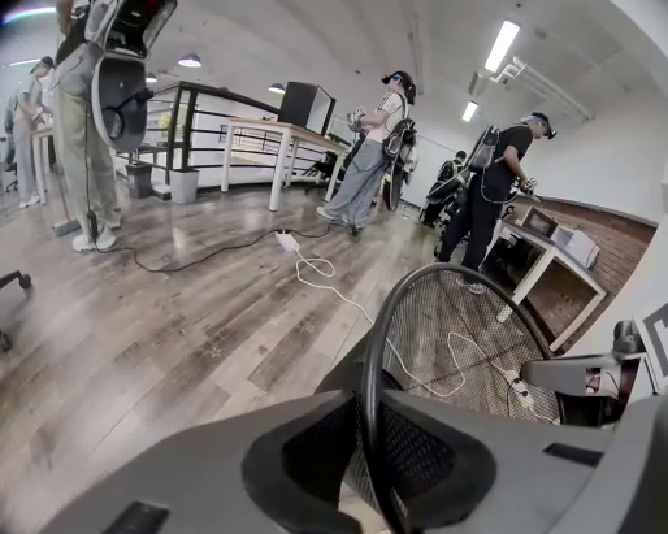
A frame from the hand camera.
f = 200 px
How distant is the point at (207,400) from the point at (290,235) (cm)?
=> 110.3
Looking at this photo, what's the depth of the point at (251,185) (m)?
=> 2.374
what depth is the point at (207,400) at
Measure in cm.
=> 42.6
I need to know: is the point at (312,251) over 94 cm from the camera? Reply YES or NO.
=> YES
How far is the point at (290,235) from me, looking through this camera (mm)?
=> 1368
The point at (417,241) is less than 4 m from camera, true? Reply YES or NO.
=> YES
